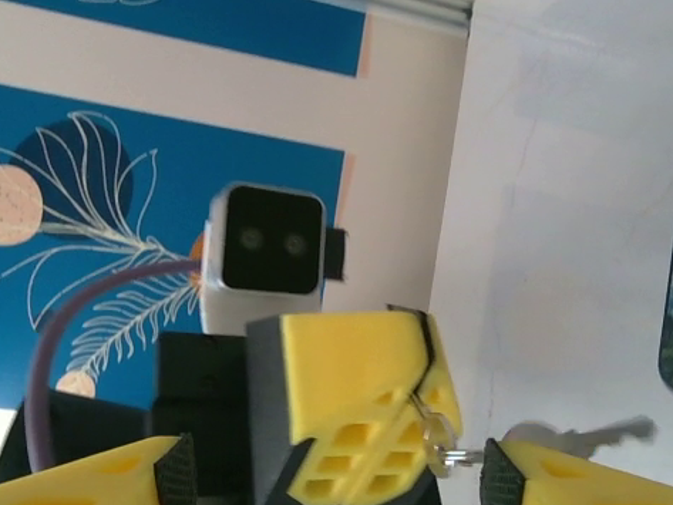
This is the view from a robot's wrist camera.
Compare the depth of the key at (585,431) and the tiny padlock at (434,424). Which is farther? The key
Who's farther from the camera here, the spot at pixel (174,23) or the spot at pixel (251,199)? The spot at pixel (174,23)
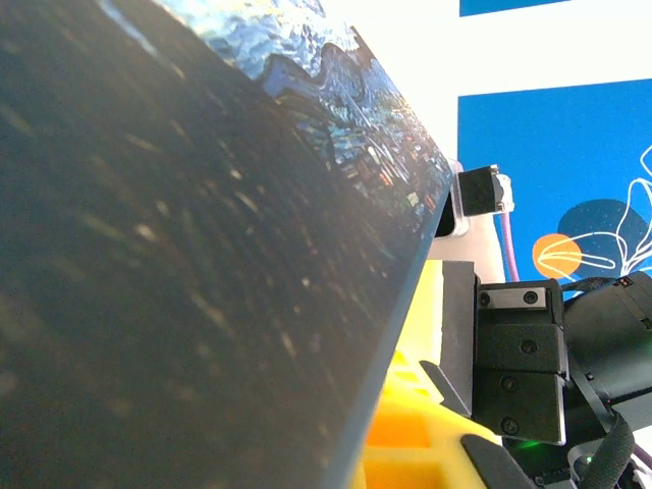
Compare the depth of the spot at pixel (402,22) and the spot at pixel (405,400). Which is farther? The spot at pixel (402,22)
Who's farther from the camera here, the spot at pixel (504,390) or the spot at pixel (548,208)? The spot at pixel (548,208)
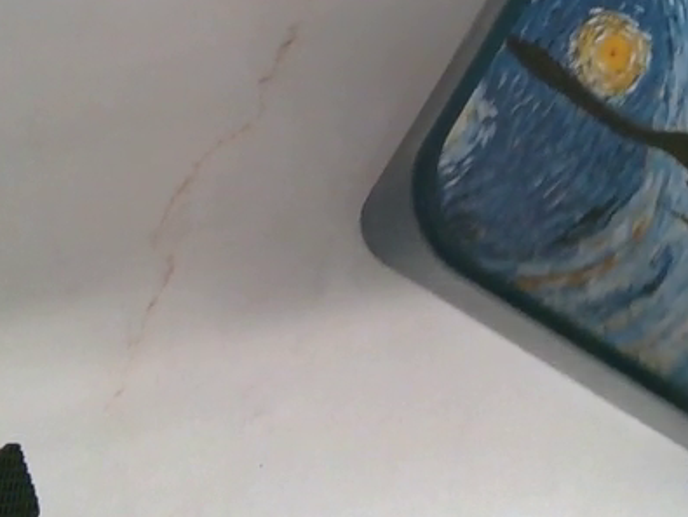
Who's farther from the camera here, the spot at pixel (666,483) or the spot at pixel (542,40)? The spot at pixel (666,483)
